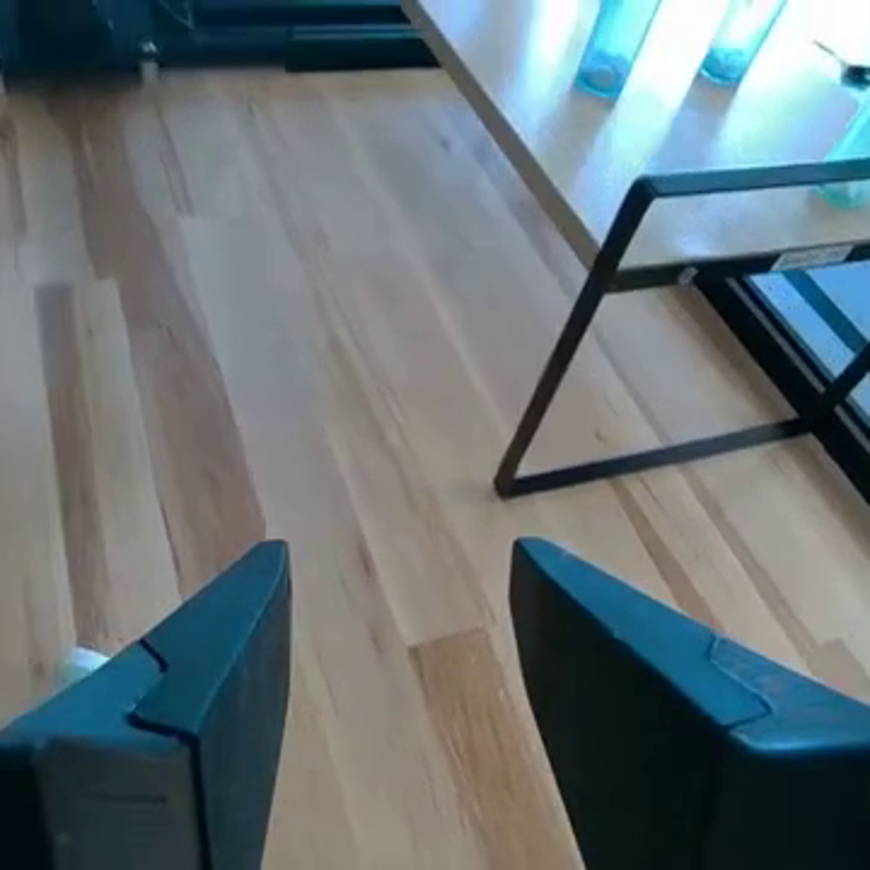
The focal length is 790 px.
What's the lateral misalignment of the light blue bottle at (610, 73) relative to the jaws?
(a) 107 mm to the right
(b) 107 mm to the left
(a) 107 mm to the right
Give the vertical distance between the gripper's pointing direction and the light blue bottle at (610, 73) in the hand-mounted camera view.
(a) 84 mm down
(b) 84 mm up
(b) 84 mm up
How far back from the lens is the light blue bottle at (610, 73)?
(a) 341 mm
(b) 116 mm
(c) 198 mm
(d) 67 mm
(a) 341 mm
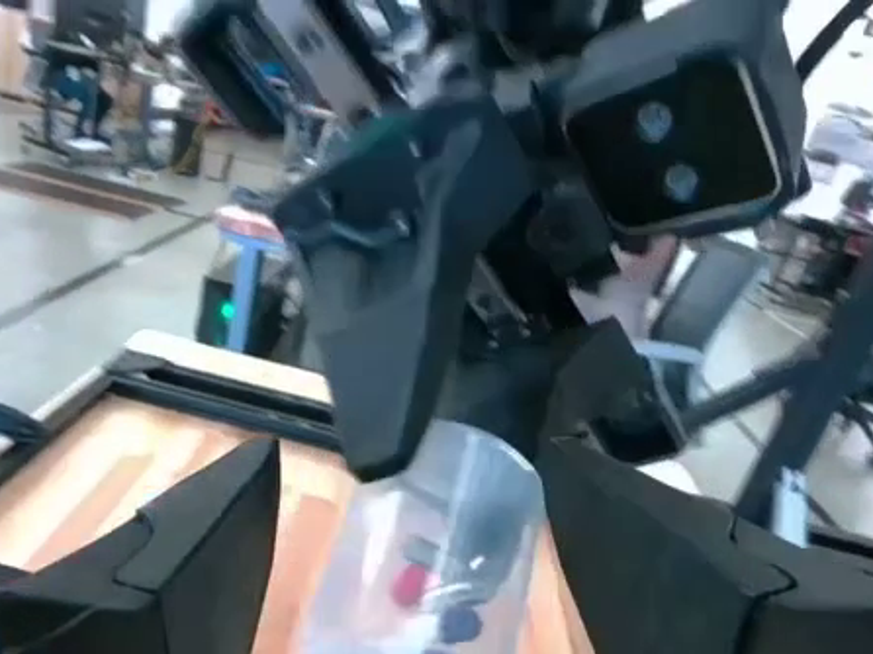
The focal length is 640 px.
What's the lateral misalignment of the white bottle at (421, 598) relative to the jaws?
1 mm to the left.
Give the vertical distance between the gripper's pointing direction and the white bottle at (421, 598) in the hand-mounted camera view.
18 mm down.
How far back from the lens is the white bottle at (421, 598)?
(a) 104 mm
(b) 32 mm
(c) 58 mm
(a) 104 mm
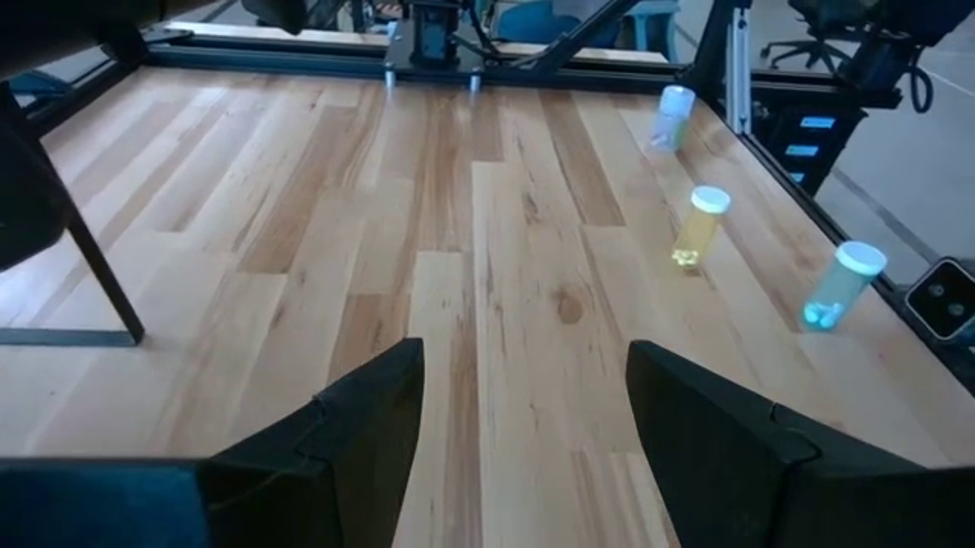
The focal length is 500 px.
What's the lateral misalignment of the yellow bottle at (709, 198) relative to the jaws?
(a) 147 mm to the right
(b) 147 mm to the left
(a) 147 mm to the right
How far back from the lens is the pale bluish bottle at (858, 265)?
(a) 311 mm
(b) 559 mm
(a) 311 mm
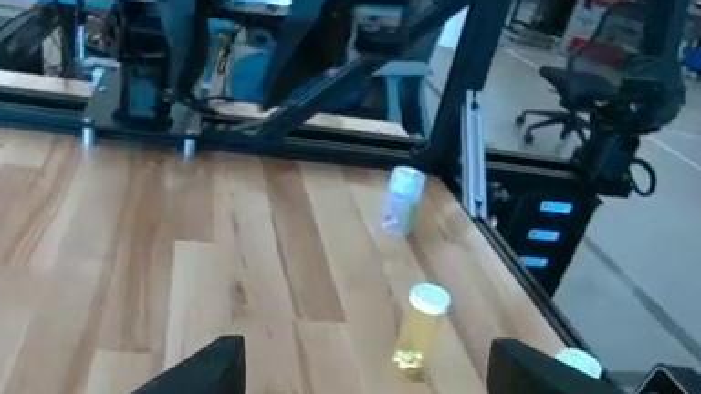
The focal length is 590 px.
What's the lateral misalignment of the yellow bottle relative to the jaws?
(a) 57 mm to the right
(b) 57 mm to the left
(a) 57 mm to the right
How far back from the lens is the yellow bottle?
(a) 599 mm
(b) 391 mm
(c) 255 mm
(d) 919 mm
(b) 391 mm
